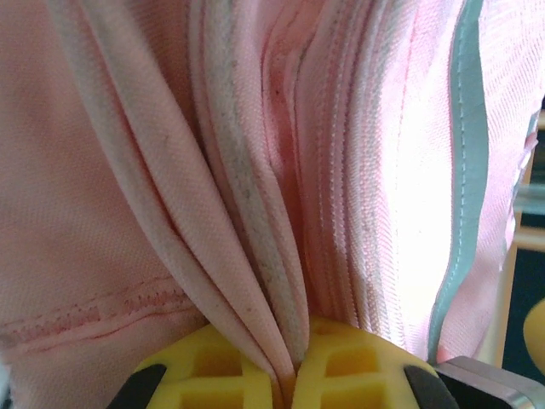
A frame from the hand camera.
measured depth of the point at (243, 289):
2.6 inches
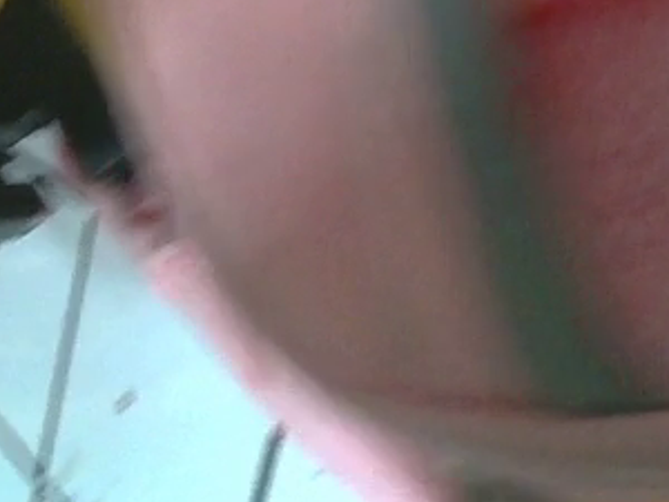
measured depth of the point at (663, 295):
3.4 inches
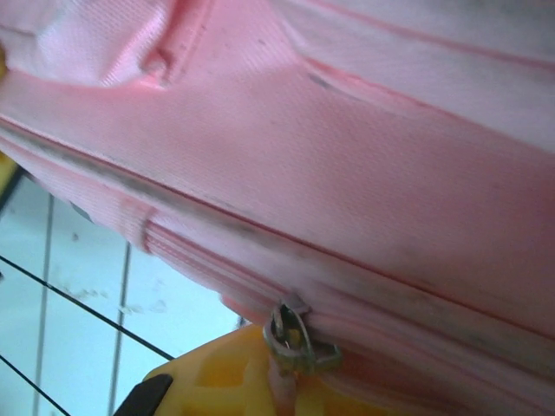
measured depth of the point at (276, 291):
2.9 inches
